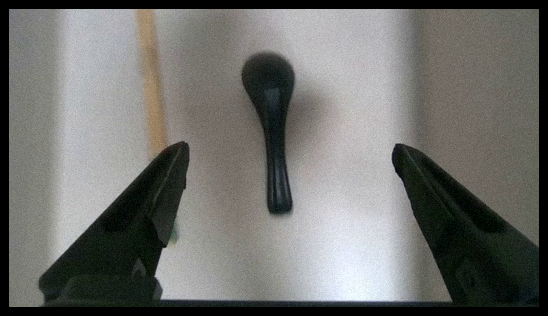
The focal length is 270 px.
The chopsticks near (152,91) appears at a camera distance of 273 mm.
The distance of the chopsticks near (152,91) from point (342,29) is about 196 mm.
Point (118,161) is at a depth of 271 mm.
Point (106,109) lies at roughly 270 mm from the camera.
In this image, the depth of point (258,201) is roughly 269 mm.
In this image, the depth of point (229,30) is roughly 263 mm.
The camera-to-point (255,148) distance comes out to 272 mm.
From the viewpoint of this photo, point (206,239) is 267 mm away.
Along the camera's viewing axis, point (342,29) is 255 mm out.
